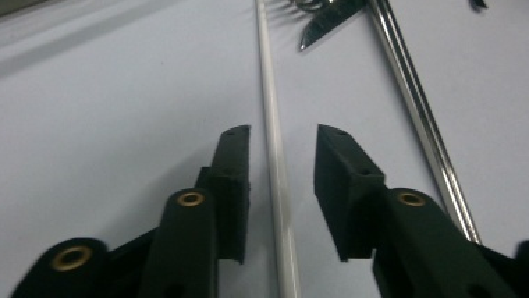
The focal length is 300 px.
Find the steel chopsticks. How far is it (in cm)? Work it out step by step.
Location: (408, 81)
Edge pixels: (406, 108), (427, 100)
Size in pixels = √((427 - 406)² + (108 - 100)²) = 22 px
True size ≈ 1.3 cm
Depth = focal length · true size / size in pixels = 300 · 1.3 / 22 = 17.7 cm
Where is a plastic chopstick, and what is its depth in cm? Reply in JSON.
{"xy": [267, 110], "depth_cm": 14.6}
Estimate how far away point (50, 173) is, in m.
0.11
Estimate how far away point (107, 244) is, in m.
0.11
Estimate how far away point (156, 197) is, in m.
0.12
